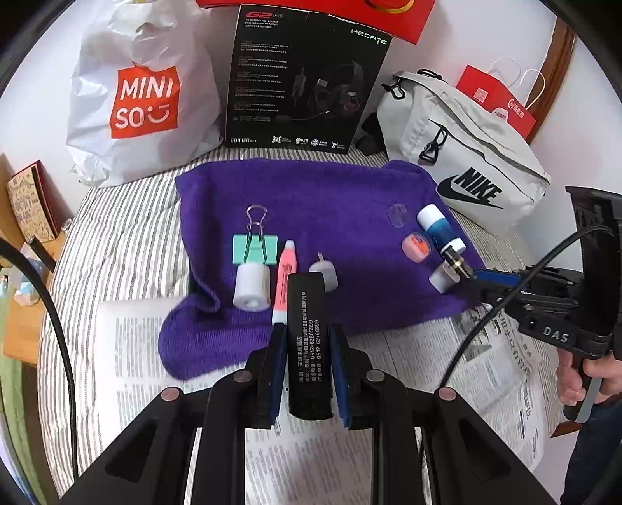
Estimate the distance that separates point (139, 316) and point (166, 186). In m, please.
About 0.183 metres

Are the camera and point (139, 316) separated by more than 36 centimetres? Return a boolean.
False

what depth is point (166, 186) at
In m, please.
About 0.263 metres

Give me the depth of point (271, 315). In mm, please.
About 197 millimetres

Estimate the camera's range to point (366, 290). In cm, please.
About 23.3 centimetres

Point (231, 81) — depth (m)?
About 0.232 metres

